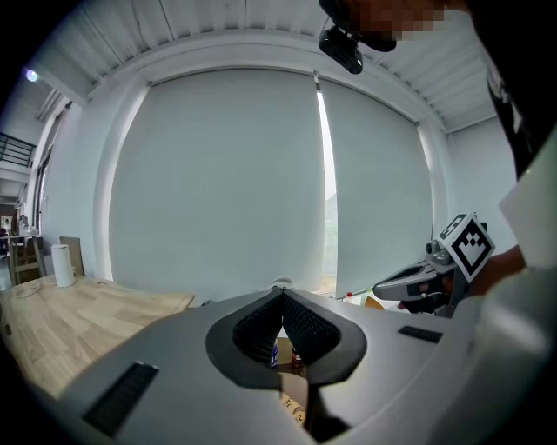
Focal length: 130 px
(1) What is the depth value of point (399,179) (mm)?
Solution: That's 1030mm.
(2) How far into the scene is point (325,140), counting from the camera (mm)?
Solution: It's 900mm away.
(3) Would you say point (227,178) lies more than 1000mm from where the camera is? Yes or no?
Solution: no
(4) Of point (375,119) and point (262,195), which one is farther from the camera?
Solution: Point (375,119).
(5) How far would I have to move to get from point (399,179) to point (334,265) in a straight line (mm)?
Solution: Somewhere around 1112mm.
